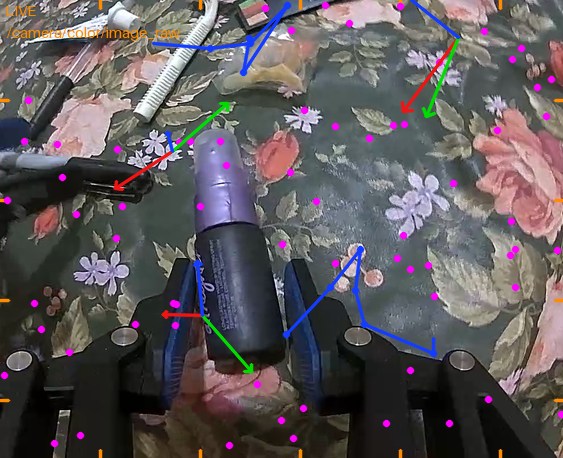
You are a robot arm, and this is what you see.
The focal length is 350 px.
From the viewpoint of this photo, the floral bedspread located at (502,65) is 5 in away.
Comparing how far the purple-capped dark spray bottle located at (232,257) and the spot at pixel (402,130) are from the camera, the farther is the spot at pixel (402,130).
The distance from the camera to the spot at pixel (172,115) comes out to 6 in.
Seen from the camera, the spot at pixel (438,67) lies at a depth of 6 in.
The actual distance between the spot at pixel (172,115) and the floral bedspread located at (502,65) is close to 7 in.
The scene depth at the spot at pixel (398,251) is 5 in.
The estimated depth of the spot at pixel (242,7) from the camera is 7 in.
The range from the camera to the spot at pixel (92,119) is 7 in.
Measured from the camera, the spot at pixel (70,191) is 5 in away.
